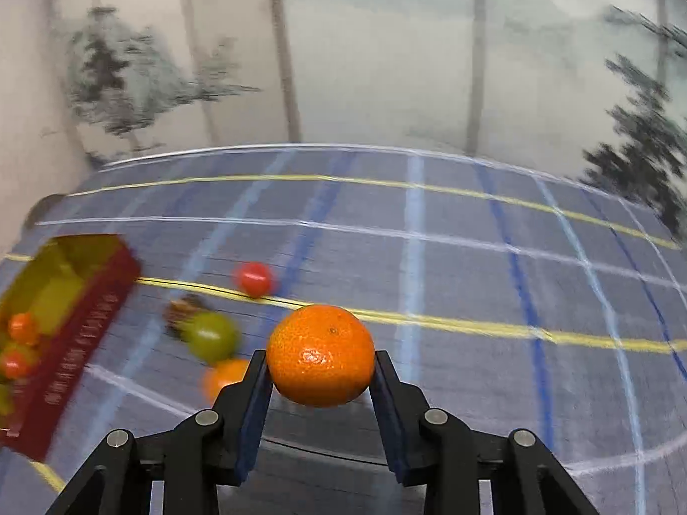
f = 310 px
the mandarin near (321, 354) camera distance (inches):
3.9
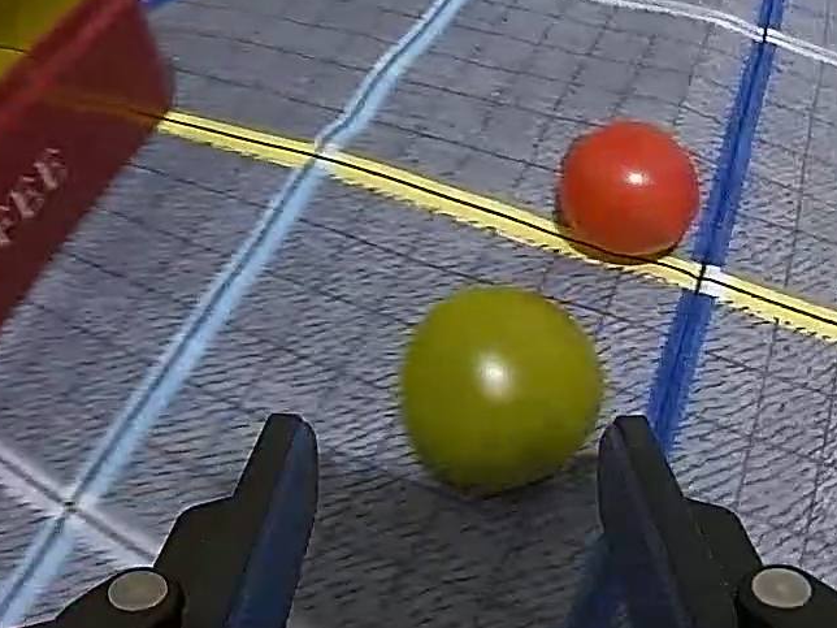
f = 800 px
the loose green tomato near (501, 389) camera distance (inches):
5.2
